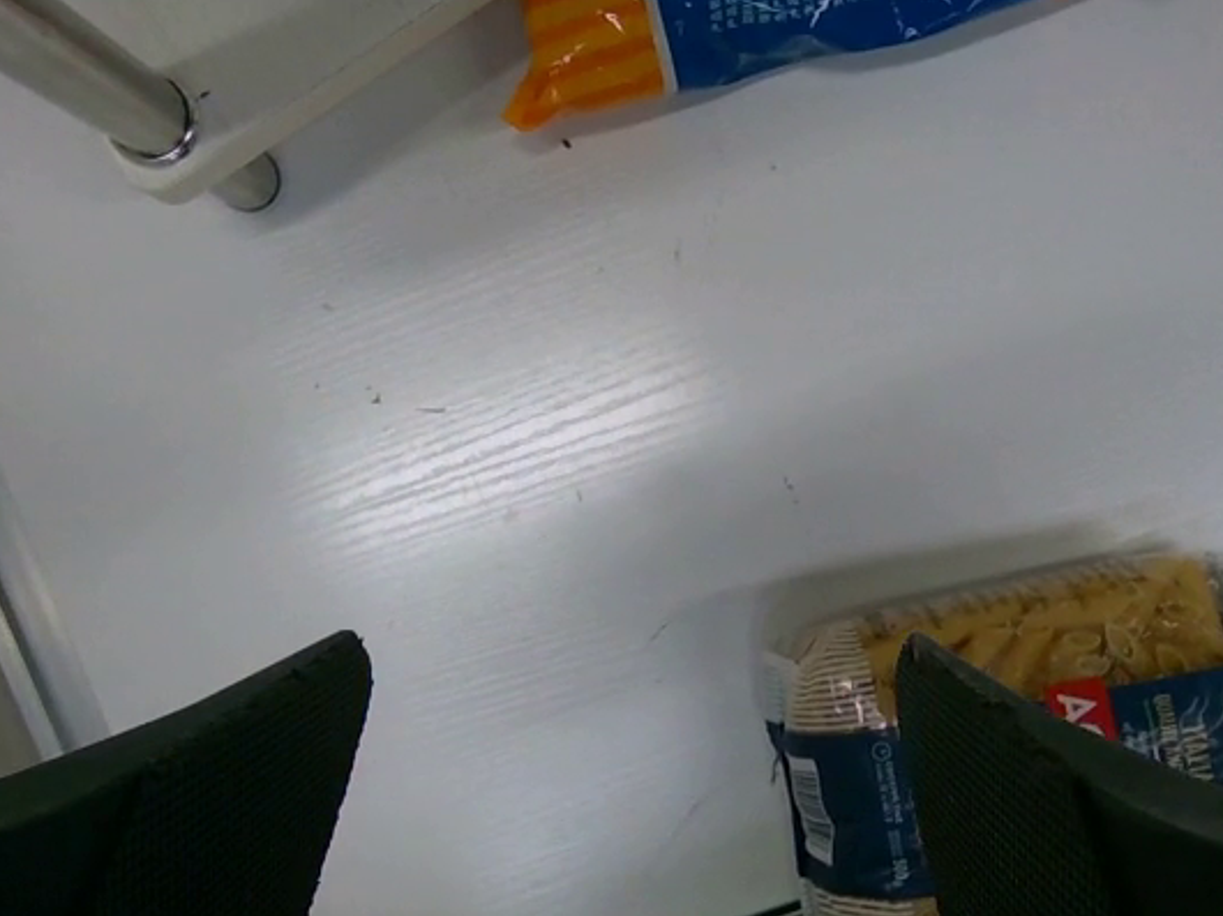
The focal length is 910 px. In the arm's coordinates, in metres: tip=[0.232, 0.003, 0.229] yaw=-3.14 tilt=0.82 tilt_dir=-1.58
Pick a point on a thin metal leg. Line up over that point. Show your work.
Thin metal leg: pixel (12, 28)
Going straight down, the gripper lands at: (647, 552)
Gap right in the image ≈ -0.151 m
Gap up in the image ≈ 0.135 m
Image right, in the arm's axes = (cos(yaw), sin(yaw)) = (cos(-3.14), sin(-3.14)) = (-1.000, -0.002)
Image up, in the arm's axes = (-sin(yaw), cos(yaw)) = (0.002, -1.000)
Move = gap right * image right + gap up * image up = -0.151 * (-1.000, -0.002) + 0.135 * (0.002, -1.000) = (0.151, -0.135) m
New position = tip + move = (0.232, 0.003) + (0.151, -0.135) = (0.383, -0.132) m
Length of the move = sqrt(0.151^2 + (-0.135)^2) = 0.203 m
Lined up before moving (within 0.02 m)? 0.203 >= 0.02, so no
